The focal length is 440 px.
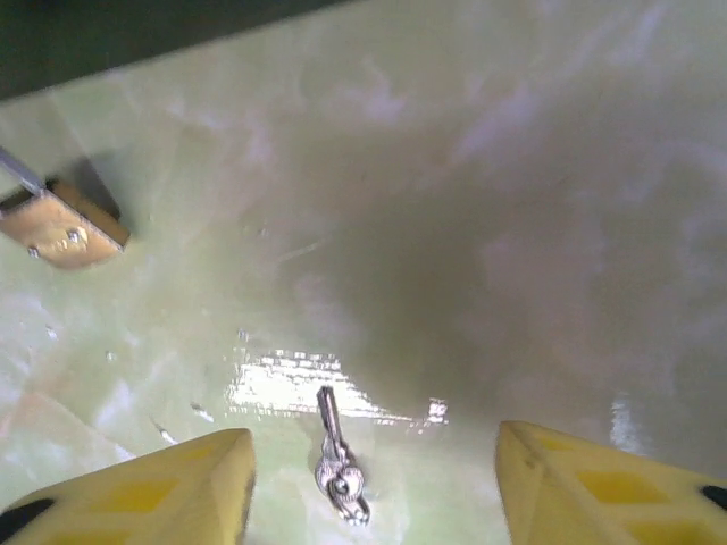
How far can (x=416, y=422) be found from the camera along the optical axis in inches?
4.75

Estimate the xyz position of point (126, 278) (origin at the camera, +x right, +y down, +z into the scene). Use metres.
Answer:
(-0.079, 0.002, 0.144)

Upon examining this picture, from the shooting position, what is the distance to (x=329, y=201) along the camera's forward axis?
0.392ft

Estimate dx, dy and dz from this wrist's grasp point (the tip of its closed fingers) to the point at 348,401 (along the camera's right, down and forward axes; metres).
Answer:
(-0.007, 0.000, 0.033)

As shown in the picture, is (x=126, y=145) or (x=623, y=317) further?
(x=126, y=145)

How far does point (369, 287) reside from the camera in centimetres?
11.9

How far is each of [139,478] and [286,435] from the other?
0.065m

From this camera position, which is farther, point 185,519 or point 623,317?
point 623,317

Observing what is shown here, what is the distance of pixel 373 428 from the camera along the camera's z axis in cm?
12.5

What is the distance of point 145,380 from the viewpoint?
5.80 inches

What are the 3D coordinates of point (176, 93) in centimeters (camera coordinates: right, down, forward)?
(-5.6, -5.3, 12.9)

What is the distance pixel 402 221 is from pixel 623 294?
0.179 feet

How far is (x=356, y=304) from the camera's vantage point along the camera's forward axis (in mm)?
121

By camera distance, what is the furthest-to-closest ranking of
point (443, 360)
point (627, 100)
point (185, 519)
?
point (443, 360) > point (627, 100) > point (185, 519)

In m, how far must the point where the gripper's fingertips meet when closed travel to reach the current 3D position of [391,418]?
0.030

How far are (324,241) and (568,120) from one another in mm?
67

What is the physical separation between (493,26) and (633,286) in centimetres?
6.8

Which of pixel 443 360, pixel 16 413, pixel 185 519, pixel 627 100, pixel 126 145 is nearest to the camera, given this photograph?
pixel 185 519

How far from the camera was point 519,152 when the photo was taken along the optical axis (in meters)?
0.104

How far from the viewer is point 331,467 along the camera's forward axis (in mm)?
130

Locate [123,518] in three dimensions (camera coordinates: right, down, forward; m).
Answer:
(-0.033, 0.034, 0.060)

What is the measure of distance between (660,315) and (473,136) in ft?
0.195

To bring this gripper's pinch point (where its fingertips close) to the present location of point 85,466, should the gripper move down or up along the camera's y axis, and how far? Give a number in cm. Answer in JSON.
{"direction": "down", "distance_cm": 3.5}

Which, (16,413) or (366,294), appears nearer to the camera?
(366,294)

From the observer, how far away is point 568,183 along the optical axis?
101 mm

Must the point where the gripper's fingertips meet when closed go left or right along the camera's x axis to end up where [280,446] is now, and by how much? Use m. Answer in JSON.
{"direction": "left", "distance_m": 0.028}
